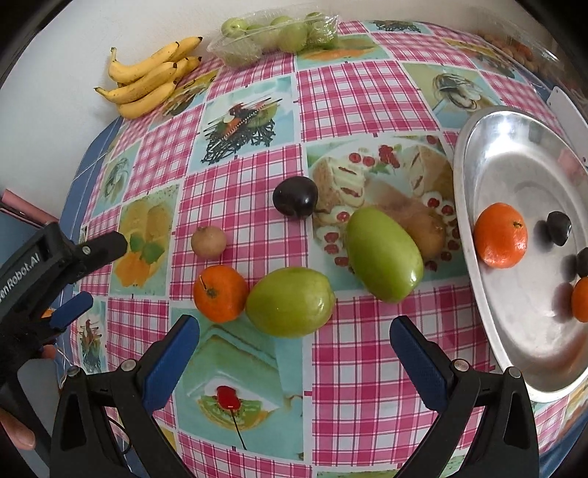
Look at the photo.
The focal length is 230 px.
Question: Compare the green fruit at column 384, row 257 with the tangerine at column 221, row 291: which one is closer to the camera?
A) the green fruit B) the tangerine
Answer: A

Question: The tangerine at column 221, row 291: how wide?
A) 0.8 in B) 1.4 in
Answer: B

